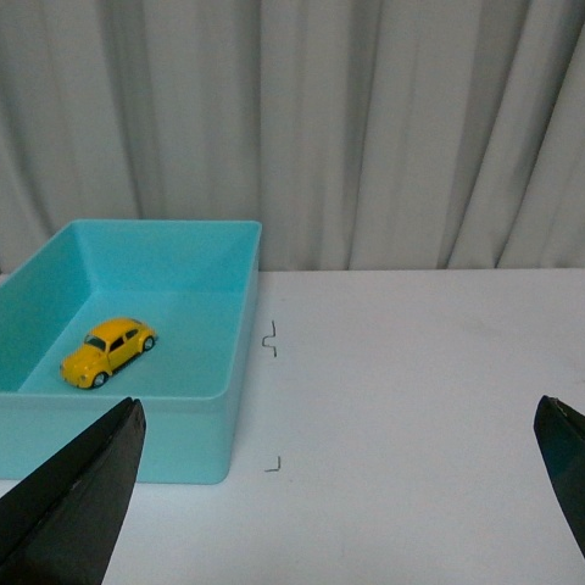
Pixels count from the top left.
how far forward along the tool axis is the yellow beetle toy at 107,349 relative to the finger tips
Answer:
30.7 centimetres
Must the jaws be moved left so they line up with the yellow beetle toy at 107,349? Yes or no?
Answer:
yes
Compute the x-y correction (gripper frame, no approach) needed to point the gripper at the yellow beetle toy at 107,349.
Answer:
18.4 centimetres to the left, 20.8 centimetres down
